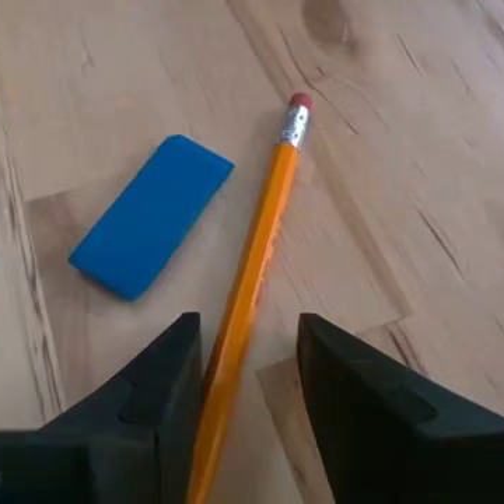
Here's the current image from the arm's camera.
* **fingertip distance (the orange pencil at (254, 259)):** 0.017 meters
